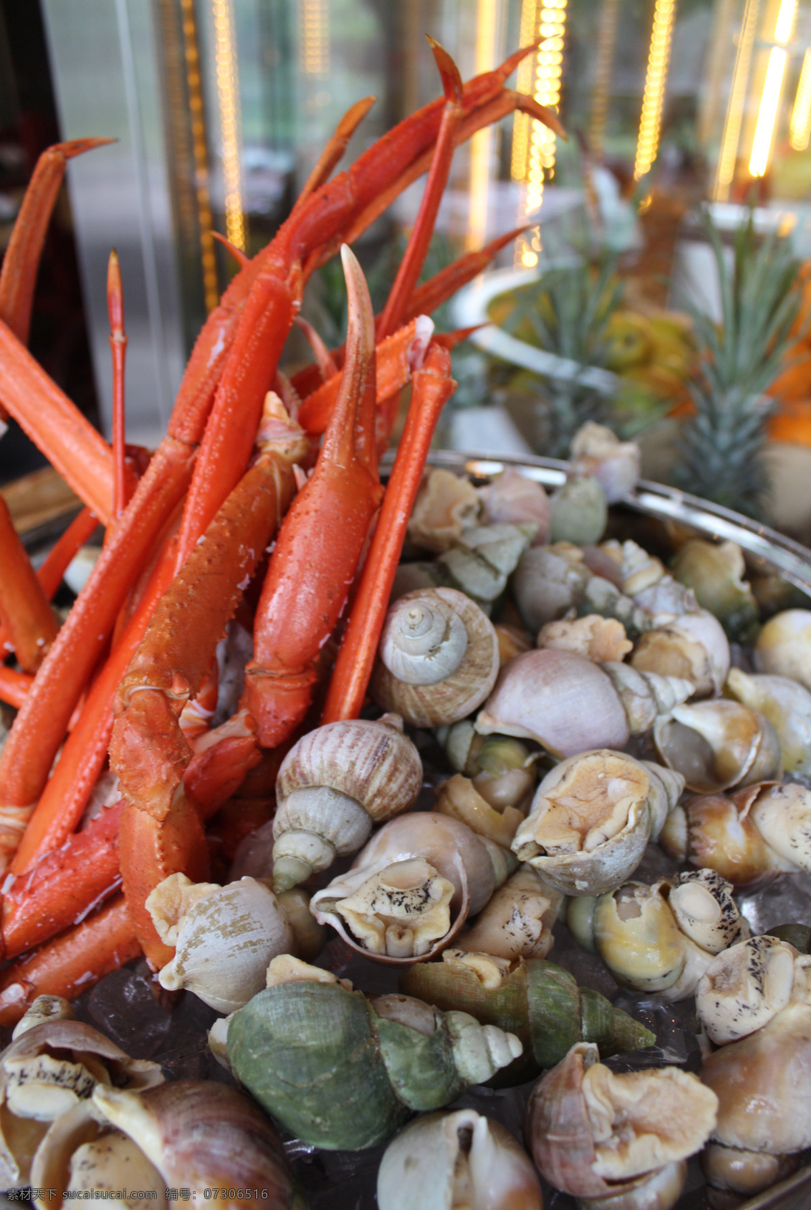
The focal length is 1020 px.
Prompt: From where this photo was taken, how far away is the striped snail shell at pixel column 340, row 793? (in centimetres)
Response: ~32.8 centimeters

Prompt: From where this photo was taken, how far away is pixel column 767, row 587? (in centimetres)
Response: ~48.8 centimeters

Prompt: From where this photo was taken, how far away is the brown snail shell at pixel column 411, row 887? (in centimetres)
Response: ~30.5 centimeters

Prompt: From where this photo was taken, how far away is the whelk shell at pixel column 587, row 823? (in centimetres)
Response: ~32.4 centimeters

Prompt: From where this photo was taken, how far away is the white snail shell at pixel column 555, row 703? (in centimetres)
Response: ~36.1 centimeters

